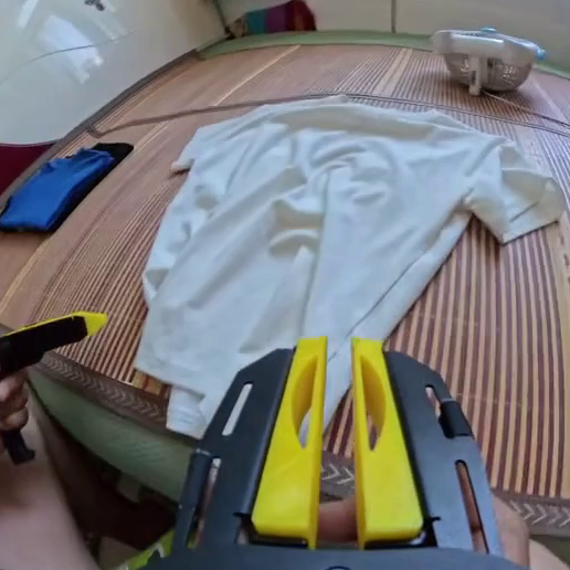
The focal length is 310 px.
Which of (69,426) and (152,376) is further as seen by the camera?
(69,426)

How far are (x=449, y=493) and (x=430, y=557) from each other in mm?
19

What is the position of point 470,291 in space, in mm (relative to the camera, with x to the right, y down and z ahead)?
(201, 0, 300)

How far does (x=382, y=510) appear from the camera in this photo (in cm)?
5.1

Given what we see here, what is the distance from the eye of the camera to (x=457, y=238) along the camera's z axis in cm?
33.7

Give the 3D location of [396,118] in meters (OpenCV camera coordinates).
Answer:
(0.189, -0.313, 0.512)

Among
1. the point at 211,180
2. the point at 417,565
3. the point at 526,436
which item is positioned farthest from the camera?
the point at 211,180

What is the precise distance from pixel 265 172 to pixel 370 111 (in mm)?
247

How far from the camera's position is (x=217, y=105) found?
0.82 metres

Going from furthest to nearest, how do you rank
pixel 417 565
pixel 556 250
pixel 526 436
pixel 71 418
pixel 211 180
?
pixel 211 180 → pixel 71 418 → pixel 556 250 → pixel 526 436 → pixel 417 565

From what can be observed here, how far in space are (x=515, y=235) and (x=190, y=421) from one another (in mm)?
445

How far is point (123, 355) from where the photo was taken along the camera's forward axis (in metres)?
0.37

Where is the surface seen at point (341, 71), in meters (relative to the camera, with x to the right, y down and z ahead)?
(0.142, -0.657, 0.831)

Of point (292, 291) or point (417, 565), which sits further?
point (292, 291)

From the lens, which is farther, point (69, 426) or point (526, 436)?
point (69, 426)

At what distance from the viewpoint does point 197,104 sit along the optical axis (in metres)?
0.88

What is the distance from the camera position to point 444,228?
0.35 m

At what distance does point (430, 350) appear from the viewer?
0.27 meters

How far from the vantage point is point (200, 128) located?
0.71m

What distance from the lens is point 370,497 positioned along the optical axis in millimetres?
54

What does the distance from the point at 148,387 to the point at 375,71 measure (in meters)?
0.98

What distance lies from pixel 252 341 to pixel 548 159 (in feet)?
1.96

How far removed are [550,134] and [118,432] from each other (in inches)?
36.97
